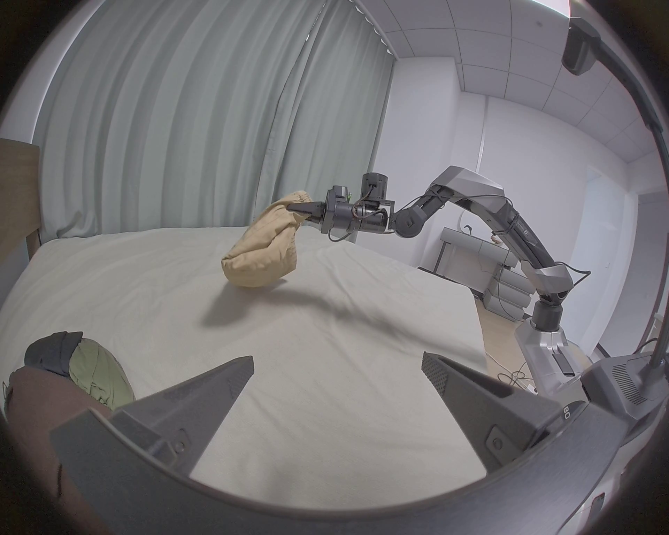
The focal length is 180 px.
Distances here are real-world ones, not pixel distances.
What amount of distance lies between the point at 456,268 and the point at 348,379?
8.569ft

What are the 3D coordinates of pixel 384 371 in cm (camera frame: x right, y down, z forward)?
(10.0, 20.4, 32.2)

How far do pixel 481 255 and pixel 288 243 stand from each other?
8.727ft

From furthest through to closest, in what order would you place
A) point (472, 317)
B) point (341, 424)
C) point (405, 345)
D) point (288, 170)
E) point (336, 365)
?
1. point (288, 170)
2. point (472, 317)
3. point (405, 345)
4. point (336, 365)
5. point (341, 424)

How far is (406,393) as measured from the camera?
0.275 metres

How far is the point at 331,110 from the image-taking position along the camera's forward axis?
1266 mm

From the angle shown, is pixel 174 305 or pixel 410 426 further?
pixel 174 305

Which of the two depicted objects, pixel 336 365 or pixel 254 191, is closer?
pixel 336 365

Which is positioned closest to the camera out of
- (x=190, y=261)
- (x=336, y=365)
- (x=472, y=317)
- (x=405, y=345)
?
(x=336, y=365)

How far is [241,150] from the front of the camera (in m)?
0.965

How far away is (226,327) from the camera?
32.5cm

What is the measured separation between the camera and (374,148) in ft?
6.204

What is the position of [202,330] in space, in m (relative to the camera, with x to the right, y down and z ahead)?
(-0.255, 0.122, 0.294)

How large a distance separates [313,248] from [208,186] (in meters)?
0.755

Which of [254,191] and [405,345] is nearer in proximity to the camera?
[405,345]

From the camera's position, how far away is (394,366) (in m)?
0.336

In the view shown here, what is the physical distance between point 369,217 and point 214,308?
39.7 centimetres

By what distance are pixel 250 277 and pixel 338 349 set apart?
22.4 centimetres

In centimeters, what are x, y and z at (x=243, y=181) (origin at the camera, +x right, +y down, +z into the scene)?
(-62.5, -59.2, 109.3)

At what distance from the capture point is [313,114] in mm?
1171

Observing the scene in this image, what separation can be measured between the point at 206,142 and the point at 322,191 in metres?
1.050

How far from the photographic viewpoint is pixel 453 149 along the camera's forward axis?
197.9 cm

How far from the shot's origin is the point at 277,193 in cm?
134.5
